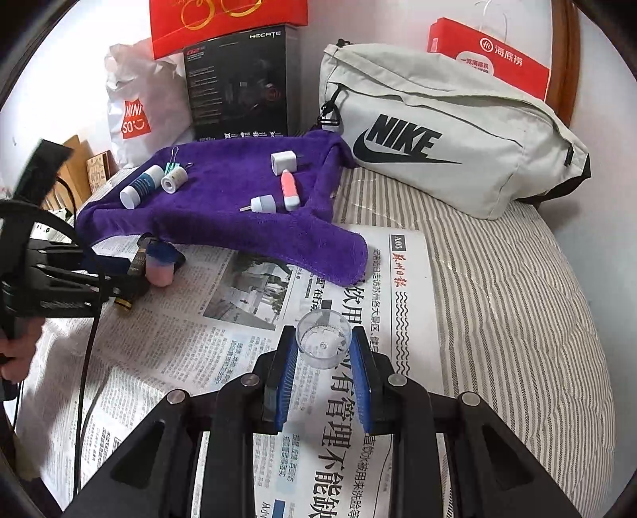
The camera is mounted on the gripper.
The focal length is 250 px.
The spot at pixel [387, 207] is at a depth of 27.1 cm.
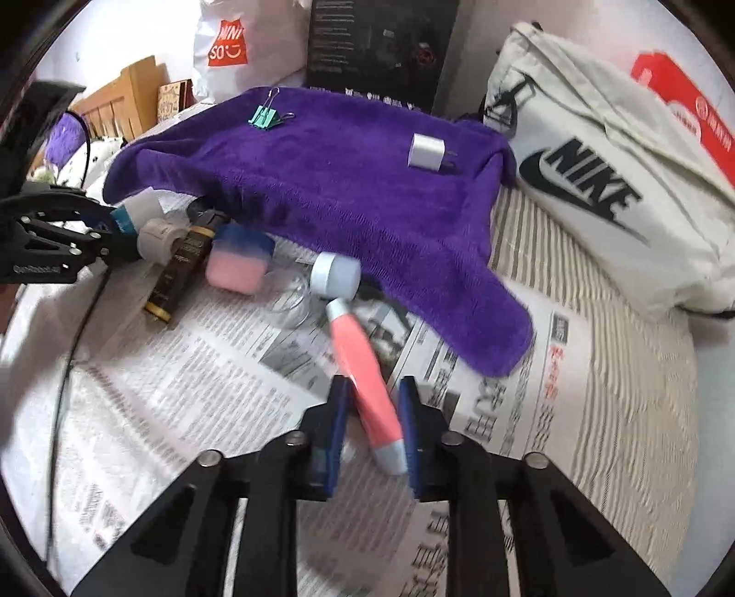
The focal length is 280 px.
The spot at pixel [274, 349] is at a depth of 13.5 cm.
